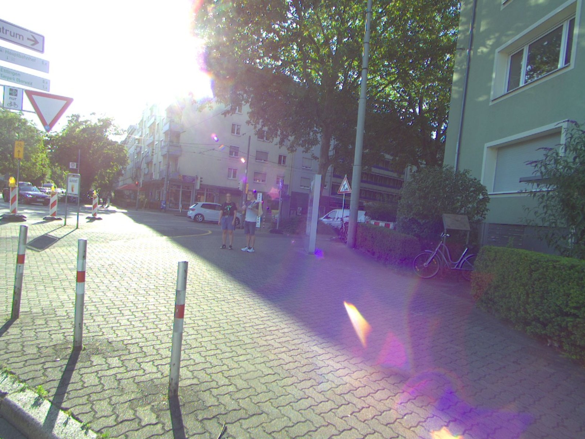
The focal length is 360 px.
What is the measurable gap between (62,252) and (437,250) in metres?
8.55

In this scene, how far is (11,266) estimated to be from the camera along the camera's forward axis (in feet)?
20.6

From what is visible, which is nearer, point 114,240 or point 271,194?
point 114,240

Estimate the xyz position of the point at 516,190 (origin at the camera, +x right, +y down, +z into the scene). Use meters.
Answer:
(6.59, -0.83, 10.88)

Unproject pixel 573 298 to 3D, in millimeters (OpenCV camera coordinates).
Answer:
(3124, 852, 4115)

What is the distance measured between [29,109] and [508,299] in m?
9.06

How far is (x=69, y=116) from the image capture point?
7.43 m

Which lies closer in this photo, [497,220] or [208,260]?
[208,260]

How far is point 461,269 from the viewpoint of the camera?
8.83 metres

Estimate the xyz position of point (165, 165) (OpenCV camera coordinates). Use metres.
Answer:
(-15.92, -6.56, 44.98)

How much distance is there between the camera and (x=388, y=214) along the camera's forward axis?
14364 mm

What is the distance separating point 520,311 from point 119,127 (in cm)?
4846

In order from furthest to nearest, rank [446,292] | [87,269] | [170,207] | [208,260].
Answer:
[170,207] > [208,260] > [446,292] > [87,269]

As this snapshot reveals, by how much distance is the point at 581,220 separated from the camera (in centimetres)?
506

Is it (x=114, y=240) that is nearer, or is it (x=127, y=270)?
(x=127, y=270)

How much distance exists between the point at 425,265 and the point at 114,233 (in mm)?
10076

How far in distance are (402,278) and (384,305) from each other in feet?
9.86

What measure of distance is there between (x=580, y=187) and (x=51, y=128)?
8.86m

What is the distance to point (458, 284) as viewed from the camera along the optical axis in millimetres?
8402

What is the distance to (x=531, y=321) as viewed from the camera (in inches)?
187

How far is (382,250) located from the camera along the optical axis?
403 inches

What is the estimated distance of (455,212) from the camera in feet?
31.3

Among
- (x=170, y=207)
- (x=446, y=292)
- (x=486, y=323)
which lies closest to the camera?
(x=486, y=323)
